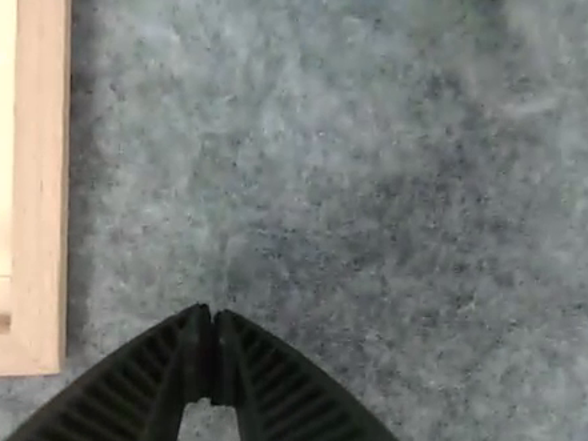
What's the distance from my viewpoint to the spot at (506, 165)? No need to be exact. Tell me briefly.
The camera depth at the spot at (506, 165) is 16 centimetres.

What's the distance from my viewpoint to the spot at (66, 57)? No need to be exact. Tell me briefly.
The camera depth at the spot at (66, 57) is 13 centimetres.

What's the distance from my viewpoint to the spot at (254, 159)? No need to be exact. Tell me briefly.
The camera depth at the spot at (254, 159) is 15 centimetres.

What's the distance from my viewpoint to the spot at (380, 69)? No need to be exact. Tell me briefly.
The camera depth at the spot at (380, 69) is 16 centimetres.

